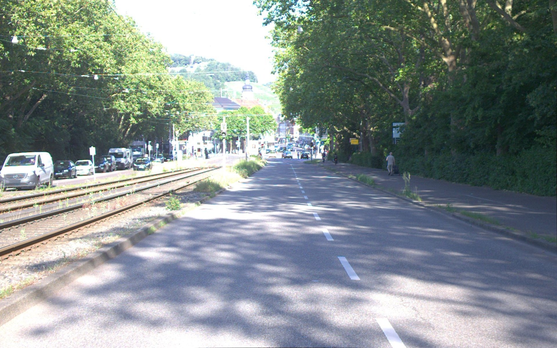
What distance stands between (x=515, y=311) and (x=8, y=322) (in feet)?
16.6

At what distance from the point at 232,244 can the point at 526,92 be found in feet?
72.3

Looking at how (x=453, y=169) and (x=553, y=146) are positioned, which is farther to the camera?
(x=453, y=169)

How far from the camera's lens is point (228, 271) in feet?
44.4

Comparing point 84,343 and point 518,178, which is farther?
point 518,178

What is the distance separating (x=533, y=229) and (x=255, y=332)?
41.8 feet

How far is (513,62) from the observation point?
34384 mm

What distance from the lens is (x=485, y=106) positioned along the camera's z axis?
38.1m

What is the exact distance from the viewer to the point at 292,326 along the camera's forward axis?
915 centimetres

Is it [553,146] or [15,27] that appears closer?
[553,146]

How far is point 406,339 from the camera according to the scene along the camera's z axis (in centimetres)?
861

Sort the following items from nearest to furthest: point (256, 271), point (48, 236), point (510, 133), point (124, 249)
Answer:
point (256, 271) → point (124, 249) → point (48, 236) → point (510, 133)

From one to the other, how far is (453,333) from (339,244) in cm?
920

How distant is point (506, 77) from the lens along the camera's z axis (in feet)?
127

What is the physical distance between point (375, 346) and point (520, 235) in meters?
11.7

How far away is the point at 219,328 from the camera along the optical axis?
9.09 m

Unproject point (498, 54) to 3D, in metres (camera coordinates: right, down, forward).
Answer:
(8.85, -4.59, 39.72)

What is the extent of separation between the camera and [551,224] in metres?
22.0

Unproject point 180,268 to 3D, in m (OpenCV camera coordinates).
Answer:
(-1.33, 1.36, 13.77)

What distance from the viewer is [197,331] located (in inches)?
349

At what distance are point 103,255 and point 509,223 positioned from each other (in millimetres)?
11454

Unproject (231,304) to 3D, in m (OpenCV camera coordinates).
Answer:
(-0.48, 1.41, 10.56)

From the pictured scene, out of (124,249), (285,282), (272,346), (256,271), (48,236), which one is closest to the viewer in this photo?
(272,346)
